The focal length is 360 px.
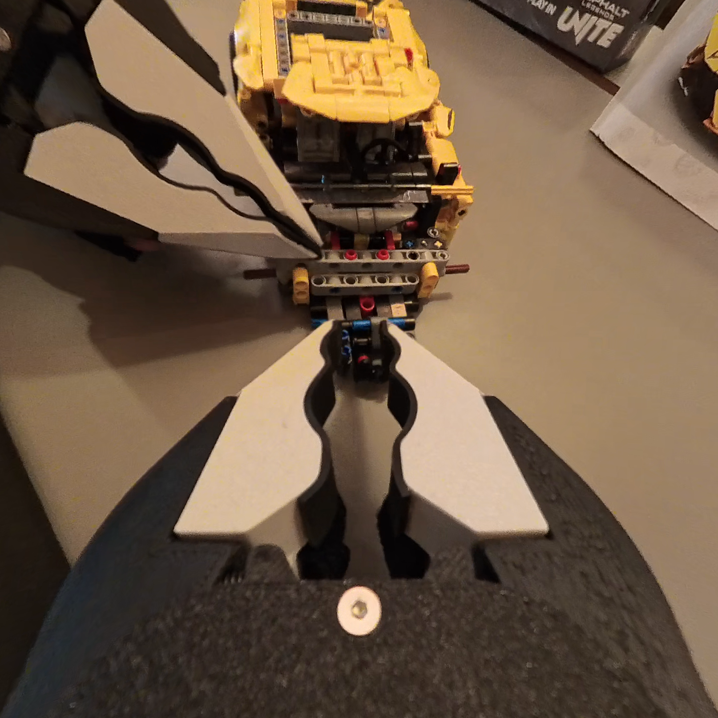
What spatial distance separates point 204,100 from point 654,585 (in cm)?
18.2

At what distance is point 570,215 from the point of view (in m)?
0.25

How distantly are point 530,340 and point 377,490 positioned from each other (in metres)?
0.12

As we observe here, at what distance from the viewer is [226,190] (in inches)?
8.87

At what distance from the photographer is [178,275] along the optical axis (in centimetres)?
19.5

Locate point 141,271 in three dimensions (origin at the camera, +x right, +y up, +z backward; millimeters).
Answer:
(-115, 47, -193)

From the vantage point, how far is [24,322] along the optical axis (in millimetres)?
174

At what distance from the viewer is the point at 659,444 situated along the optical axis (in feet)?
0.59

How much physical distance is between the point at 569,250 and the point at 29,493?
0.31m

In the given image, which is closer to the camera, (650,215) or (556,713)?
(556,713)

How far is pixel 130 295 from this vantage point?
0.613 ft

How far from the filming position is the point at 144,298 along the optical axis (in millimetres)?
187

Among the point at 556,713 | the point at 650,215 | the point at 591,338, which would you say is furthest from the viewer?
the point at 650,215

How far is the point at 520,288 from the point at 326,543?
17.8 centimetres

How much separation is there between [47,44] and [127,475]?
6.02 inches

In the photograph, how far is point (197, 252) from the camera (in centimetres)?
20.3

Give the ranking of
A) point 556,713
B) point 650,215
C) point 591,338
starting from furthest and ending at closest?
point 650,215 → point 591,338 → point 556,713

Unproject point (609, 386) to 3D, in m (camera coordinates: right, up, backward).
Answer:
(0.136, -0.015, -0.192)

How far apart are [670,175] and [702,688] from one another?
0.34m

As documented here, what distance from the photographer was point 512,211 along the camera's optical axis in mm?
245

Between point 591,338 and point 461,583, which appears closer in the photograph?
point 461,583

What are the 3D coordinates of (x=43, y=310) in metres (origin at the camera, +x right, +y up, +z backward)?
(-0.153, 0.024, -0.178)

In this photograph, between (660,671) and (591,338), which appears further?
(591,338)
